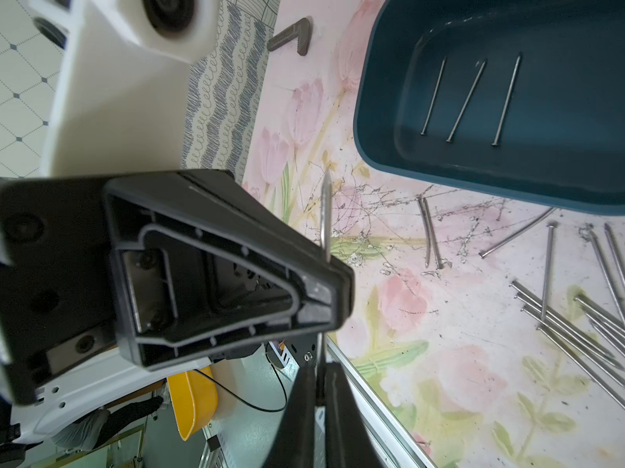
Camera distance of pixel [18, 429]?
278 millimeters
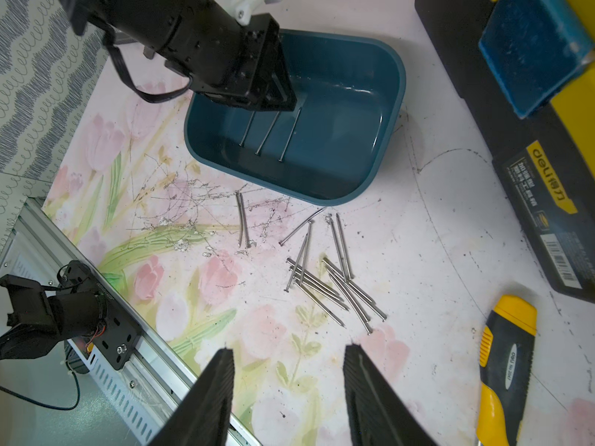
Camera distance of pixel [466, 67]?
239 millimeters
